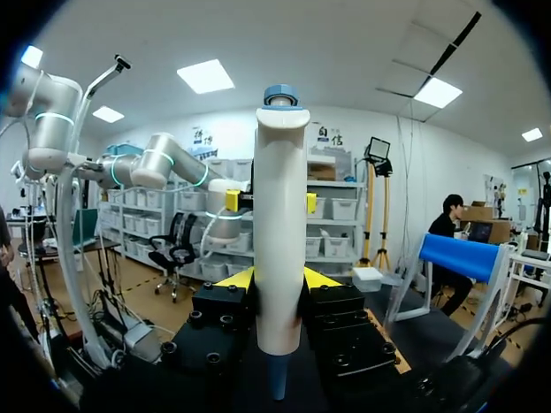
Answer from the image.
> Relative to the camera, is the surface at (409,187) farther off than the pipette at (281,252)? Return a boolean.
true
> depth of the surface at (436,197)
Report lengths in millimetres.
~2185 millimetres
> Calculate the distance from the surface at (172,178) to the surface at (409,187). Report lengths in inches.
~137.5 inches
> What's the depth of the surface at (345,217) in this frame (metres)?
~1.938 metres
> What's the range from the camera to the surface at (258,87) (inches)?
~83.8 inches
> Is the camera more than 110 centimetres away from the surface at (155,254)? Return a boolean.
true
